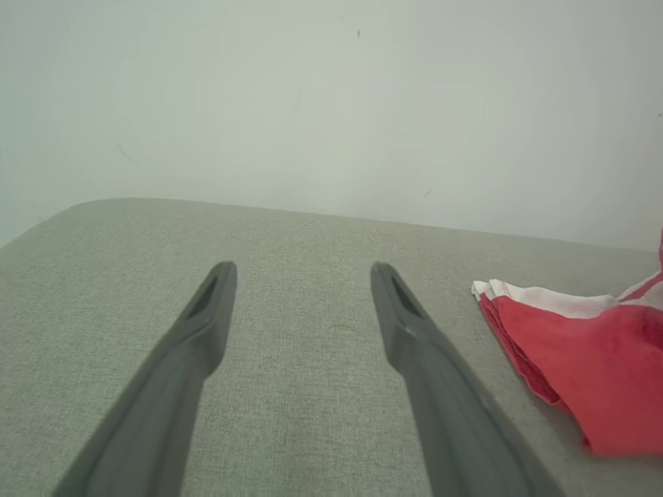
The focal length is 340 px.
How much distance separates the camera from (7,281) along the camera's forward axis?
0.267 m

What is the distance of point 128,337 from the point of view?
232 mm

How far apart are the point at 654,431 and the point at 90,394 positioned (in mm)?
360

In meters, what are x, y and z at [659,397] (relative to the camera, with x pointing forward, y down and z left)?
(0.233, 0.100, -0.218)

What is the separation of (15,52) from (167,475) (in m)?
0.775

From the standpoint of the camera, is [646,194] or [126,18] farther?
[646,194]

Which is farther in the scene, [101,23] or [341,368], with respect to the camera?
[101,23]

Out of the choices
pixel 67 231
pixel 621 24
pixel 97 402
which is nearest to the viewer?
pixel 97 402

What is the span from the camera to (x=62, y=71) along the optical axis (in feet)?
1.711

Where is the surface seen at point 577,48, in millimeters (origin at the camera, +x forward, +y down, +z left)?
(592, -329, -403)

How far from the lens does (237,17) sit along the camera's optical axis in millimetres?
521

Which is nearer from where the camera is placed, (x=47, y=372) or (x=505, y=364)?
(x=47, y=372)

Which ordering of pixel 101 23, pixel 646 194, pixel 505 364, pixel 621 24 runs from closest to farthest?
pixel 505 364 → pixel 101 23 → pixel 621 24 → pixel 646 194

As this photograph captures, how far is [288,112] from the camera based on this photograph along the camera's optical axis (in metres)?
0.590

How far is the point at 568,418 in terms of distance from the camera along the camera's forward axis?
23.8 centimetres

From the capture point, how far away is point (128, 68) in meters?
0.532

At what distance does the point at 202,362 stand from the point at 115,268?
28.3 centimetres

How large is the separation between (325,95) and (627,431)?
22.12 inches

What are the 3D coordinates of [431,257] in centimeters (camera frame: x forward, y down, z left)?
(40.1, 1.1, -11.4)

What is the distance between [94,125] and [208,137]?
0.211 meters

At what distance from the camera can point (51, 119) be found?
1.807ft

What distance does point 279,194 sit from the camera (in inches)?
25.68

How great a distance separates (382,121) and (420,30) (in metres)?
0.143
